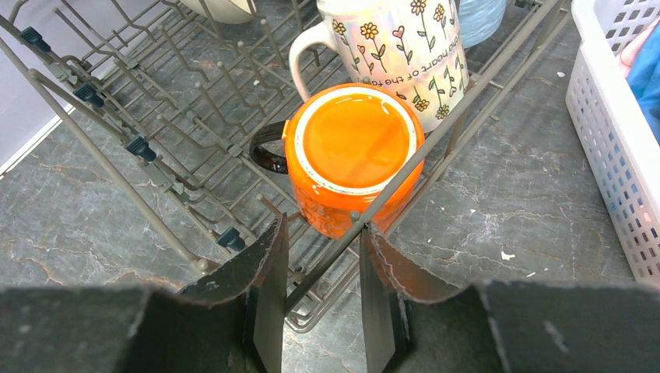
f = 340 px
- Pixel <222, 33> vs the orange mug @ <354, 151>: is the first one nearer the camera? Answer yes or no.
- no
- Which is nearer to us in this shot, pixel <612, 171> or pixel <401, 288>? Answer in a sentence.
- Of pixel <612, 171> and pixel <401, 288>, the shallower in depth is pixel <401, 288>.
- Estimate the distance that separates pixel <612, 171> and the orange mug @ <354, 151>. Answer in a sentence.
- The actual distance between pixel <612, 171> and the orange mug @ <354, 151> is close to 20.5 centimeters.
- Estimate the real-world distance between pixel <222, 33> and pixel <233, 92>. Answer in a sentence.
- The distance of pixel <222, 33> from pixel <233, 92> is about 10.2 centimeters.
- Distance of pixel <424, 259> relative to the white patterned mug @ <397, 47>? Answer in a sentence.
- Between the white patterned mug @ <397, 47> and pixel <424, 259>, the distance is 17.3 centimeters.
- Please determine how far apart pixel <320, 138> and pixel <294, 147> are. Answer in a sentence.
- The actual distance between pixel <320, 138> and pixel <294, 147> is close to 1.6 centimeters.
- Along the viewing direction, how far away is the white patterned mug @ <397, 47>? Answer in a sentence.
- The image puts the white patterned mug @ <397, 47> at a depth of 21.9 centimeters.
